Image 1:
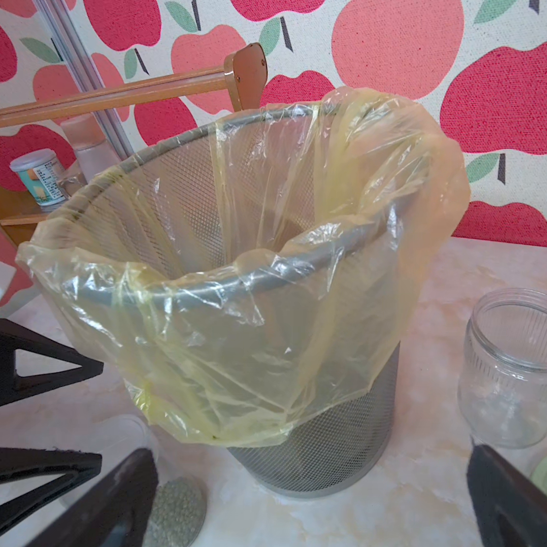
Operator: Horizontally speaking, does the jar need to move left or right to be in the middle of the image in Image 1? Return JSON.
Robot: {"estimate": "left"}
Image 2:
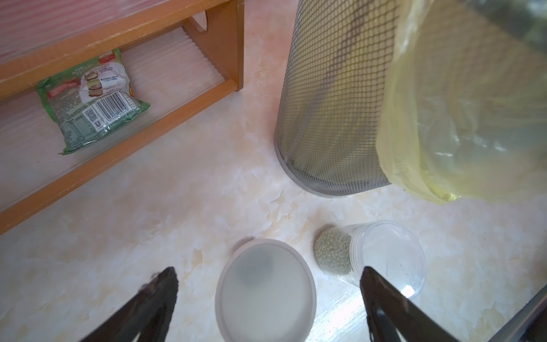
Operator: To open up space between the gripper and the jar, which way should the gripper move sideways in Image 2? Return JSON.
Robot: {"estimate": "left"}
